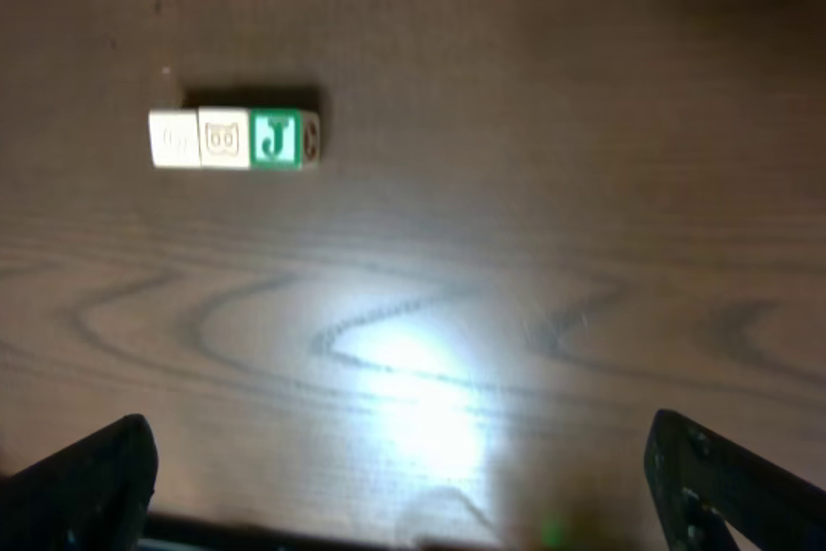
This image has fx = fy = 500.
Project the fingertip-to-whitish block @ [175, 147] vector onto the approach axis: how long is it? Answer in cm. 20.8 centimetres
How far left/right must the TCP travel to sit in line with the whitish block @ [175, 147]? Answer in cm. left 12.2 centimetres
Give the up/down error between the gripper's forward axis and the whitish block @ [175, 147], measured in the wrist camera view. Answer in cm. up 2.0 centimetres
